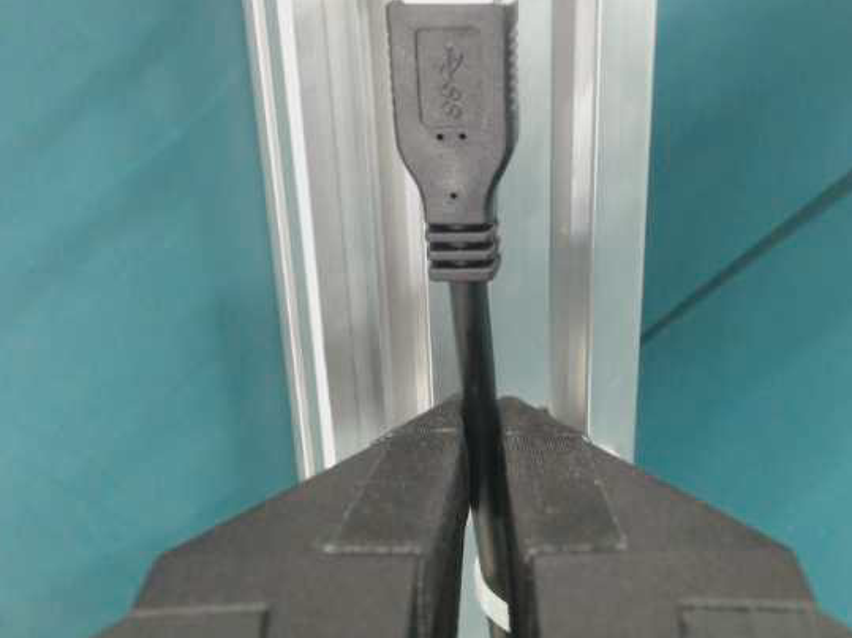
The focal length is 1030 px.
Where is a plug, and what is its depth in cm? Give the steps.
Position in the image: (452, 49)
Opposite edges: (397, 141), (515, 140)
Size in pixels = √((515 − 397)² + (141 − 140)²) = 118 px
Physical size ≈ 1.5 cm
Distance from the camera = focal length × physical size ÷ size in pixels = 1030 × 1.5 ÷ 118 = 13.1 cm
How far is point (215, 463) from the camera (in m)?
0.19
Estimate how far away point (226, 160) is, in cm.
17.2
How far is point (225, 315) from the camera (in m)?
0.18
